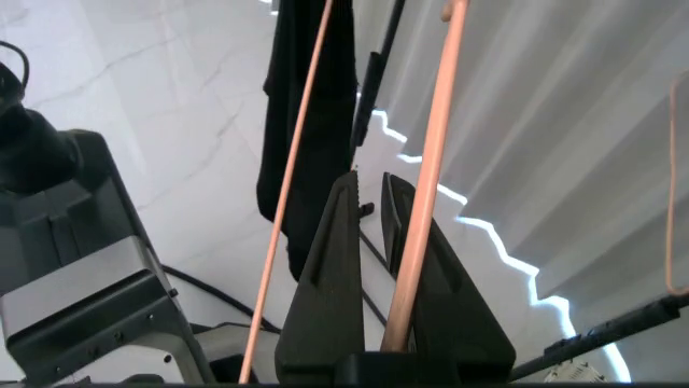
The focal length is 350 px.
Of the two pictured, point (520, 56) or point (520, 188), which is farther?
point (520, 188)

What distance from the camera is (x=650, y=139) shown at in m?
0.91

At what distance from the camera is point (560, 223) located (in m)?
1.20

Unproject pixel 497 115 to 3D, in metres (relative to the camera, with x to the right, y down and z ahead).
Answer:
(0.562, -0.283, 1.263)

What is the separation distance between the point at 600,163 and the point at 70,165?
4.131 feet

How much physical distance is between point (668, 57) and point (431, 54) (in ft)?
2.51

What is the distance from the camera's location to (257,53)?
2.03 metres

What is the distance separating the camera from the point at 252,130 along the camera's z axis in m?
1.63

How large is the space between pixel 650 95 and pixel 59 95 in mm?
2178

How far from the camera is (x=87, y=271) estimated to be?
367 millimetres

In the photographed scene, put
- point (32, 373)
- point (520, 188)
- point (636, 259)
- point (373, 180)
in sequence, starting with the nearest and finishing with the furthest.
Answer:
point (32, 373) < point (636, 259) < point (520, 188) < point (373, 180)

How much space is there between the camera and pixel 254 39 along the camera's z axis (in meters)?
2.11

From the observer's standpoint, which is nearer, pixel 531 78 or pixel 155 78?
pixel 531 78

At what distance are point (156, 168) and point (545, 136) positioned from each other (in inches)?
57.18

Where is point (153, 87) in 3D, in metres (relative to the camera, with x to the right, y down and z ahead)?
(-0.933, -0.518, 1.693)

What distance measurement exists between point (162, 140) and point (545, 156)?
1.51 m

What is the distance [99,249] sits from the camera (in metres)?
0.38

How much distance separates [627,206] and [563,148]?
245 millimetres

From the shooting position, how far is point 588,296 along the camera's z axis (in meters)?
1.20

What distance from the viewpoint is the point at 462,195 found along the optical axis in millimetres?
1540

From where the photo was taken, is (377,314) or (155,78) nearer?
(377,314)

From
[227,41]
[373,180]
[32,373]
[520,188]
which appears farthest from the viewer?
[227,41]

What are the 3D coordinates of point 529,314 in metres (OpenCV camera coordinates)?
(0.687, 0.447, 1.278)
